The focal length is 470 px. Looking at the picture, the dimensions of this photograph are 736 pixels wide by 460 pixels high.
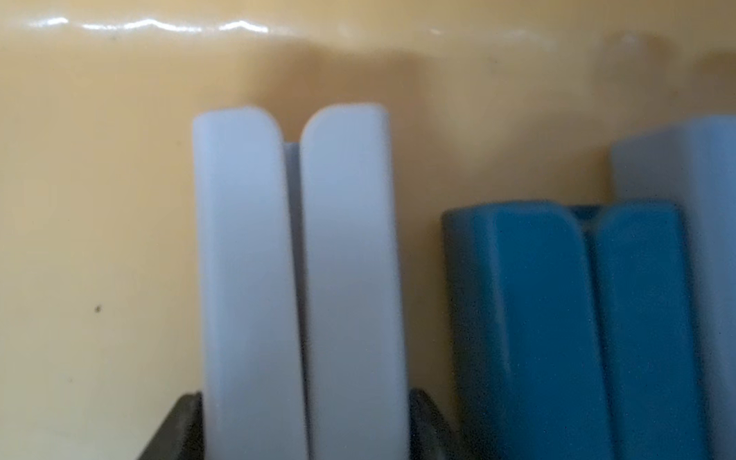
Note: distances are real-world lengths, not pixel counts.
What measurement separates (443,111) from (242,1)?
50mm

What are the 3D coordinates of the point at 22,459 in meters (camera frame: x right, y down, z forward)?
(-0.073, 0.045, 0.096)

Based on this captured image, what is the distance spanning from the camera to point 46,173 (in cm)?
9.4

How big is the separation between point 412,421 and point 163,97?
7.9 cm

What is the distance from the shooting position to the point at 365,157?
8.3cm

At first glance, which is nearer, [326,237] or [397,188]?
[326,237]

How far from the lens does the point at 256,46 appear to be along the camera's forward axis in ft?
0.32

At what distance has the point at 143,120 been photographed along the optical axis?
3.78 inches

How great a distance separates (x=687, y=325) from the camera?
0.286ft

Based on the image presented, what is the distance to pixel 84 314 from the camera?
0.10 m

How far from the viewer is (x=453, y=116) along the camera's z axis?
0.341ft

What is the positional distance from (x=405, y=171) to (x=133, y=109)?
0.06 m

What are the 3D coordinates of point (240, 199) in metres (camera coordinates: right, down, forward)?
(-0.023, -0.005, 0.079)

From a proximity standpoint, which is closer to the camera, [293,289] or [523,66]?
[293,289]

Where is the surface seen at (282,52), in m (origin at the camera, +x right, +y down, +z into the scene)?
(-0.020, -0.037, 0.099)

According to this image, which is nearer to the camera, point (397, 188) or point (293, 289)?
point (293, 289)

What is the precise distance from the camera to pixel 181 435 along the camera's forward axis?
82mm

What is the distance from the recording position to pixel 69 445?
0.319ft

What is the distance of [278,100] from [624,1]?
0.07 metres

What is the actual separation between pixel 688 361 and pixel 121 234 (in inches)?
4.20
